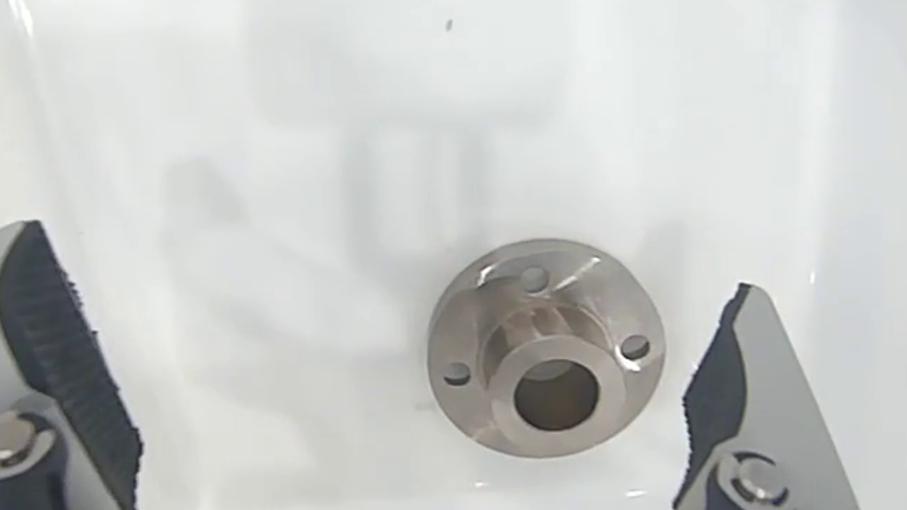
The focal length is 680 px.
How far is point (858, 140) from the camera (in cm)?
14.7
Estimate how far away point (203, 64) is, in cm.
14.9
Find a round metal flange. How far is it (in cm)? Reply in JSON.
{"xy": [544, 337], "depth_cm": 14.2}
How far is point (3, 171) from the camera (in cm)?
16.2
